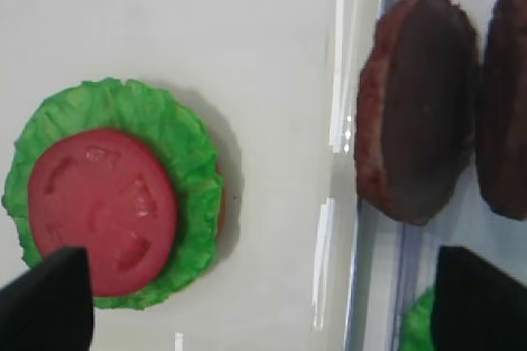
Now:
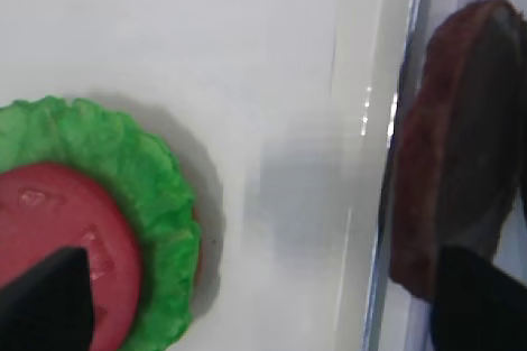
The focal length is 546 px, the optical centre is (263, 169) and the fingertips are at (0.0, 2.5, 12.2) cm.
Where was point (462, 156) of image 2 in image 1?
[404, 100]
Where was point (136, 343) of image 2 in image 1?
[172, 273]
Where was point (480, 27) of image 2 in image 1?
[413, 7]
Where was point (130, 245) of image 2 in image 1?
[169, 190]
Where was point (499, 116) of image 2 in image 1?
[443, 80]
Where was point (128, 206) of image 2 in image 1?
[167, 163]
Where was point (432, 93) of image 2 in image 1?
[377, 53]
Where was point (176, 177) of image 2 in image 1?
[203, 138]
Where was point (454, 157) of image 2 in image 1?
[396, 99]
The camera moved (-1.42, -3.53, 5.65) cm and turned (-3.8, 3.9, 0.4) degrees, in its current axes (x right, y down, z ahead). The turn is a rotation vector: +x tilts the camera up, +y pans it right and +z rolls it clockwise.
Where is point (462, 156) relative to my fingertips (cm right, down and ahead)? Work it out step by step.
In image 1: (404, 100)
Lens distortion: small
Without the rotation = (404, 100) rotated by (3.8, -3.9, -0.4) degrees = (366, 63)
Parallax in x = 366 - 462 = -96 px
Pixels from centre = 366 - 263 = 103 px
Depth = (focal length · move right - pixels from centre · move ahead) / parallax = (546 · (-1.42) - 103 · 5.65) / (-96) = (-775.32 - 581.95) / (-96) = -1357.27 / (-96) = 14.1 cm
Right of the camera = (x - centre x) · depth / focal length = (462 - 263) · 14.1 / 546 = 5.1 cm
Down from the camera = (y - centre y) · depth / focal length = (156 - 169) · 14.1 / 546 = -0.3 cm
From the fingertips = (right, down, depth) - fingertips = (5.1, -0.3, 14.1) - (0.0, 2.5, 12.2) = (5.1, -2.8, 1.9) cm
Between the fingers? no
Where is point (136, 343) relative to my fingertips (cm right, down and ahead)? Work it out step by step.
In image 1: (172, 273)
Lens distortion: small
Without the rotation = (172, 273) rotated by (3.8, -3.9, -0.4) degrees = (135, 238)
Parallax in y = 238 - 343 = -105 px
Pixels from centre = 238 - 169 = 69 px
Depth = (focal length · move down - pixels from centre · move ahead) / parallax = (546 · (-3.53) - 69 · 5.65) / (-105) = (-1927.38 - 389.85) / (-105) = -2317.23 / (-105) = 22.1 cm
Right of the camera = (x - centre x) · depth / focal length = (136 - 263) · 22.1 / 546 = -5.1 cm
Down from the camera = (y - centre y) · depth / focal length = (343 - 169) · 22.1 / 546 = 7.0 cm
From the fingertips = (right, down, depth) - fingertips = (-5.1, 7.0, 22.1) - (0.0, 2.5, 12.2) = (-5.1, 4.5, 9.9) cm
Between the fingers? no
